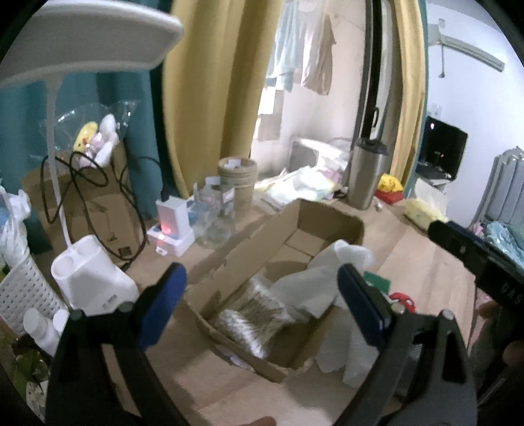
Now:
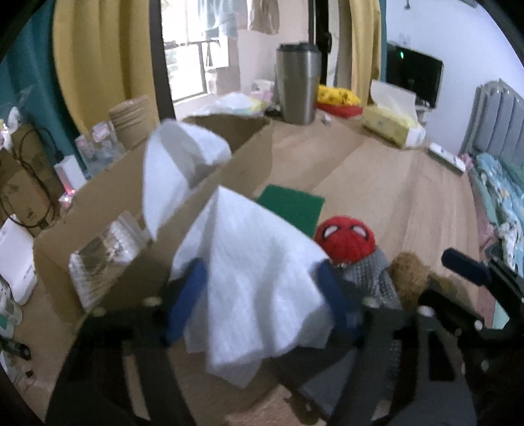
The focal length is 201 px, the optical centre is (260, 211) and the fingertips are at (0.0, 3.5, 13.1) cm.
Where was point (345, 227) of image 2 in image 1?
[402, 300]
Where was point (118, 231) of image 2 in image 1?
[269, 295]
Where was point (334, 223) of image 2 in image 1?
[397, 297]
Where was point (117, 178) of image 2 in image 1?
[253, 245]
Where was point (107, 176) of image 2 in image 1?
[248, 243]
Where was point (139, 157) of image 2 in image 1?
[272, 230]
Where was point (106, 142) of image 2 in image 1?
[230, 203]
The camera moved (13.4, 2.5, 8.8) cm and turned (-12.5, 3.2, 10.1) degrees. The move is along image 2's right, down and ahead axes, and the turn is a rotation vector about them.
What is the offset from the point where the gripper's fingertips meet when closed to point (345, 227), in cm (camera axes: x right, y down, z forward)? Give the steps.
Same point in image 1: (402, 300)
Lens distortion: too large to triangulate
Depth ≈ 14.9 cm
Right of the camera ≈ 6.7 cm
Down from the camera ≈ 1.3 cm
From the fingertips = (right, down, depth) − fingertips = (6.7, 1.3, 14.9) − (0.0, 3.5, 13.1) = (6.7, -2.2, 1.8) cm
Between the fingers? no
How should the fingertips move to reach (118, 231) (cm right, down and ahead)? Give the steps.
Same point in image 1: (269, 295)
Lens distortion: too large to triangulate
Depth ≈ 14.0 cm
Right of the camera ≈ -12.2 cm
Down from the camera ≈ 1.7 cm
From the fingertips = (right, down, depth) − fingertips = (-12.2, 1.7, 14.0) − (0.0, 3.5, 13.1) = (-12.2, -1.8, 0.9) cm
Between the fingers? no
